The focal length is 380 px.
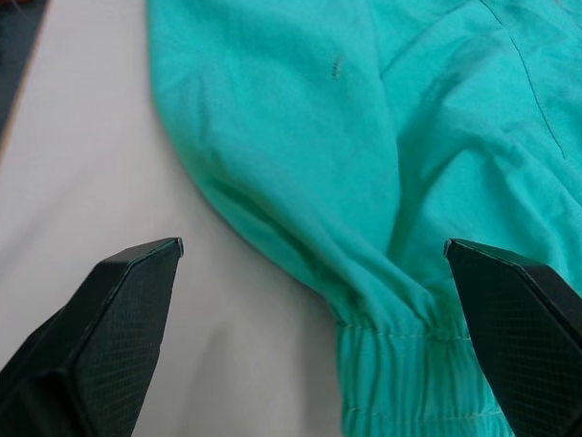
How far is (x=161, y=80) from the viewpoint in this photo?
0.161 metres

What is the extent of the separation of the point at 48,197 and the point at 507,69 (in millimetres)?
219

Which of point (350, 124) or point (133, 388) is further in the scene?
point (350, 124)

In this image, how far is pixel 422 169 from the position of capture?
147mm

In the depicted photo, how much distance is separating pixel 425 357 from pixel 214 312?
70 mm

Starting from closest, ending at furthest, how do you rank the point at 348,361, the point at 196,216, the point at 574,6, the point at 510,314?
the point at 510,314
the point at 348,361
the point at 196,216
the point at 574,6

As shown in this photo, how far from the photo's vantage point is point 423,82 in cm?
17.8

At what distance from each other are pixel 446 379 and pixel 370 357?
19mm

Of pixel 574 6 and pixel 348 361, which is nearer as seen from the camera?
pixel 348 361

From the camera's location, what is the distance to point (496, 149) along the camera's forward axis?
143 mm

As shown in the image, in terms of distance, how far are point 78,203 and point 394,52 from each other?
0.533ft

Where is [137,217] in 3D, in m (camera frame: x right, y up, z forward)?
(-0.060, 0.001, 0.148)

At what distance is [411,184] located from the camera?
0.476 feet

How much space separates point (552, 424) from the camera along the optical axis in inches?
2.45

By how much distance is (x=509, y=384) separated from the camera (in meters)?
0.073

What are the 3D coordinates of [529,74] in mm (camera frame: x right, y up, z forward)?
(124, 75, 191)

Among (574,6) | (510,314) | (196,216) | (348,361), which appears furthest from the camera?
(574,6)

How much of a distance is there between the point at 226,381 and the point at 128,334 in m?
0.058

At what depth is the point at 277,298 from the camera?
5.24 inches

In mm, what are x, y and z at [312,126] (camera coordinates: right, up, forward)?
(9, 37, 152)

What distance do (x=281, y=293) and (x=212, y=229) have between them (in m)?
0.036

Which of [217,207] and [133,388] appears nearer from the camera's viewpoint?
[133,388]

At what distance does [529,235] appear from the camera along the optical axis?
0.413 feet
